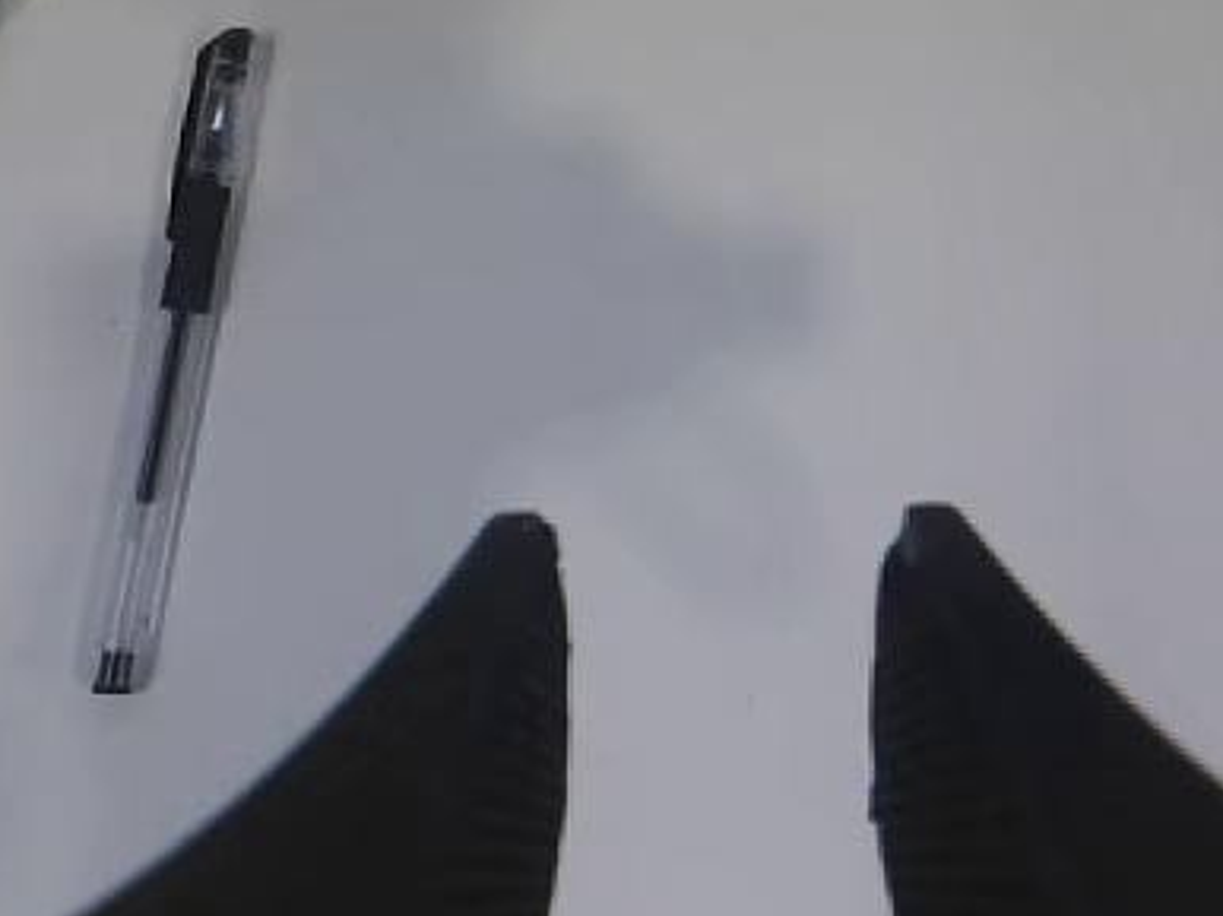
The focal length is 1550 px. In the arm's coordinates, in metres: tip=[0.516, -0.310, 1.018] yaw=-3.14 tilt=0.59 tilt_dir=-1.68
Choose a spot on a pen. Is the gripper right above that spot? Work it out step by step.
Pen: pixel (220, 128)
Spot straight below the gripper: (621, 511)
Error right in the picture ≈ -0.092 m
Error up in the picture ≈ 0.088 m
Picture right, in the arm's axes = (cos(yaw), sin(yaw)) = (cos(-3.14), sin(-3.14)) = (-1.000, -0.002)
Picture up, in the arm's axes = (-sin(yaw), cos(yaw)) = (0.002, -1.000)
Move = error right × picture right + error up × picture up = -0.092 × (-1.000, -0.002) + 0.088 × (0.002, -1.000) = (0.092, -0.088) m
Goal = tip + move = (0.516, -0.310) + (0.092, -0.088) = (0.608, -0.398) m
Length of the move = √(0.092² + (-0.088)²) = 0.127 m
Lined up (within 0.02 m)? 0.127 ≥ 0.02, so no
